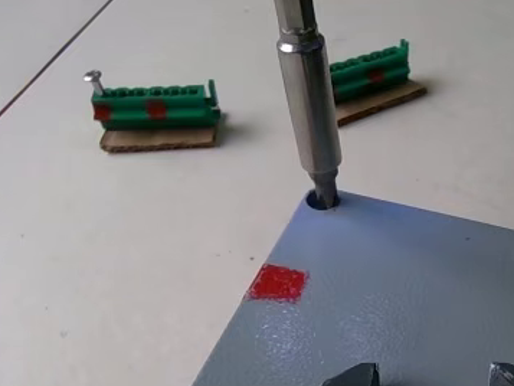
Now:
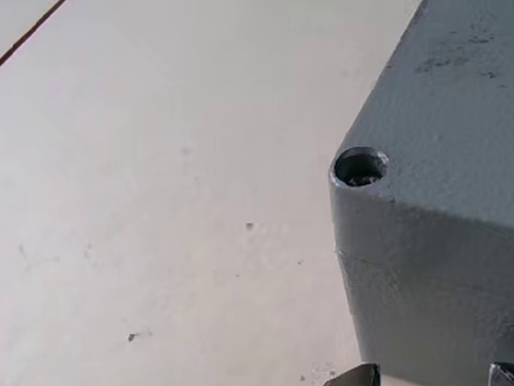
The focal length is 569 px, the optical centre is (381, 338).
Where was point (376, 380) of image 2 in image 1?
on the gripper
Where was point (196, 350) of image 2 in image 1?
out of view
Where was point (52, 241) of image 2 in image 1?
out of view
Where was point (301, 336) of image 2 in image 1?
out of view
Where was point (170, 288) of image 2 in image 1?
out of view
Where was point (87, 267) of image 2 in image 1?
out of view
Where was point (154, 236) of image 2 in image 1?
out of view
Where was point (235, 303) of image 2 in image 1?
out of view
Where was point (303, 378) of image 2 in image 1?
out of view
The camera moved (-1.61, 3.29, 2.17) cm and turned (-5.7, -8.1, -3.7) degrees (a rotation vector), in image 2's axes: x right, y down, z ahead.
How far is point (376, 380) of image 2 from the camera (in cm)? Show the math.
Match in image 1: it moves with the camera, so can't triangulate
Depth ≈ 8.8 cm
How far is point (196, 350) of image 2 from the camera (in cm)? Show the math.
Match in image 1: out of view, so can't triangulate
Depth ≈ 13.5 cm
